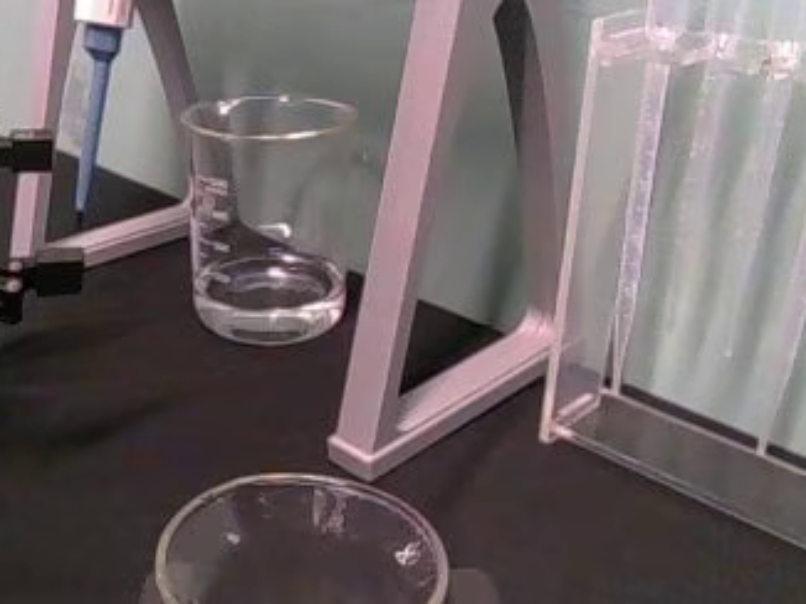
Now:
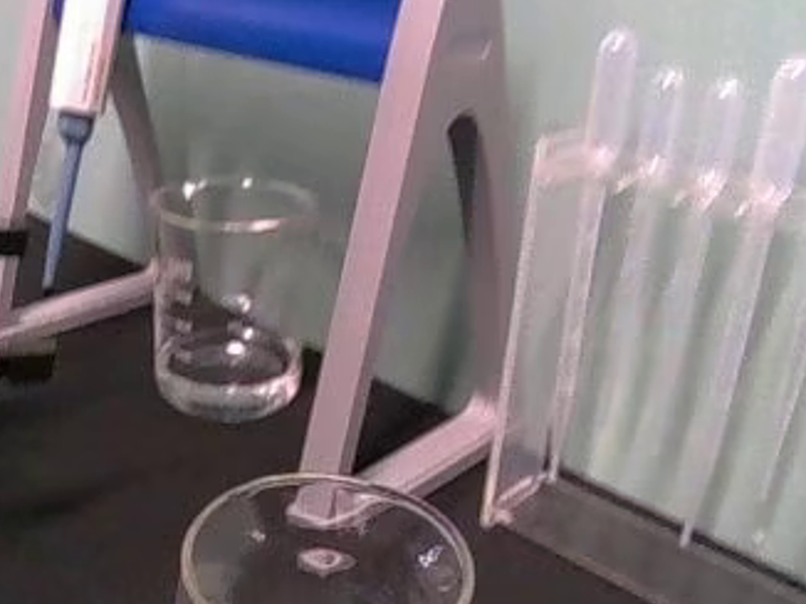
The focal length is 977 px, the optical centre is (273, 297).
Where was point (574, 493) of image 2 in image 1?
[638, 408]
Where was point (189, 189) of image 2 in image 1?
[223, 107]
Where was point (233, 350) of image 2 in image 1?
[274, 274]
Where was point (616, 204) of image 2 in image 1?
[682, 85]
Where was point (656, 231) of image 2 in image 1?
[726, 113]
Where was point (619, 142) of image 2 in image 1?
[684, 14]
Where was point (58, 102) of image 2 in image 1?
[83, 15]
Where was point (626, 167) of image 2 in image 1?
[693, 42]
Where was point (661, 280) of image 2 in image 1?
[731, 172]
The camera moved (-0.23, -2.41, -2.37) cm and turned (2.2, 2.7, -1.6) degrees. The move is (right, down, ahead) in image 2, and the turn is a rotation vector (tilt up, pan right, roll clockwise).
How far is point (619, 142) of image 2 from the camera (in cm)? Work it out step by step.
In image 1: (684, 14)
Lens distortion: small
With the camera's turn undone = (684, 14) rotated by (-2.2, -2.7, 1.6) degrees = (634, 70)
Disparity in y = 70 − 142 = -72 px
Pixels from centre = 70 − 297 = -227 px
Depth = (focal length × move down − pixels from centre × move ahead) / disparity = (977 × (-2.41) − (-227) × (-2.37)) / (-72) = (-2354.57 − 537.99) / (-72) = -2892.56 / (-72) = 40.2 cm
